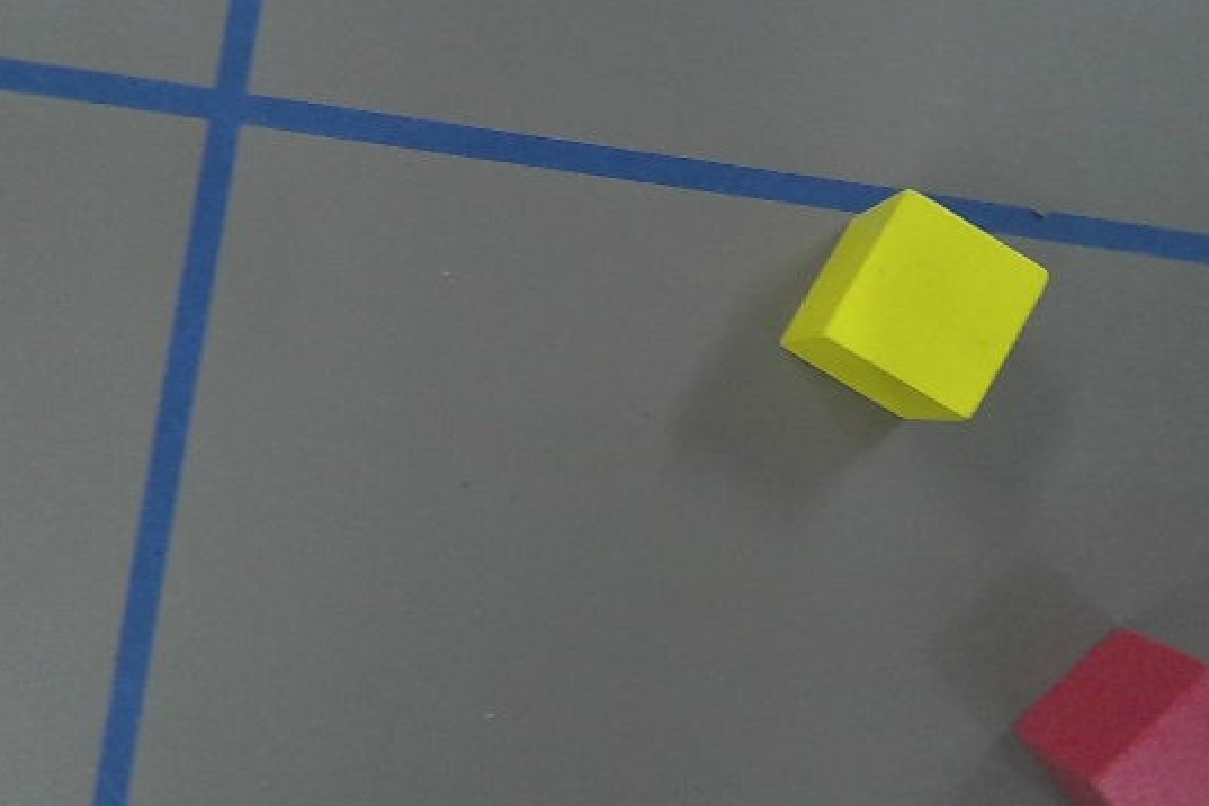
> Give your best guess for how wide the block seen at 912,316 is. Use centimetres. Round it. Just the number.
6
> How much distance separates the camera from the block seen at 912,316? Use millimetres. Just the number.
294
